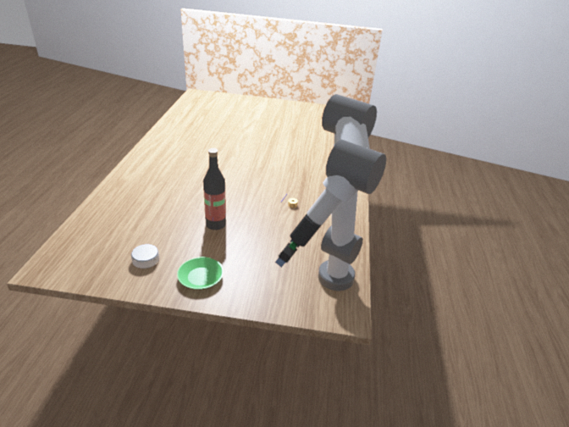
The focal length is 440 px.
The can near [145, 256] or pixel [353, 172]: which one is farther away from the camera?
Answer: the can near [145, 256]
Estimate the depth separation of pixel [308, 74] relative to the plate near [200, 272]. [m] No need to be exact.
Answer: 1.1 m
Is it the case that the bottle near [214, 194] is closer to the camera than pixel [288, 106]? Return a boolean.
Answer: true
